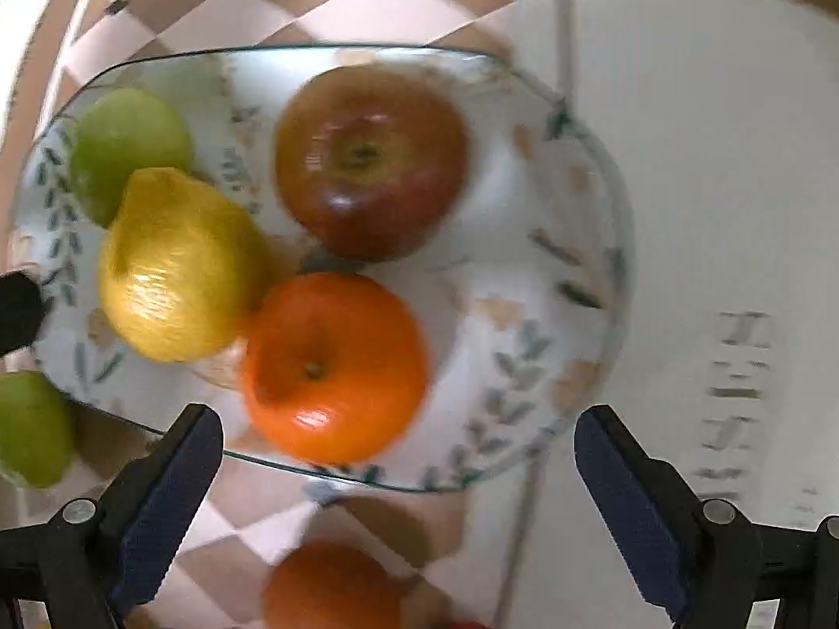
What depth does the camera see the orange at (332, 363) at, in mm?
134 mm.
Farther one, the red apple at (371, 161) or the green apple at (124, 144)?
The green apple.
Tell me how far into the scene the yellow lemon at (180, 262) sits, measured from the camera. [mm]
135 mm.
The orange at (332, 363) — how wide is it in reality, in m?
0.059 m.
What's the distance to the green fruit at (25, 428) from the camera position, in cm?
17.1 cm.
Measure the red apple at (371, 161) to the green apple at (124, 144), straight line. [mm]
96 mm.
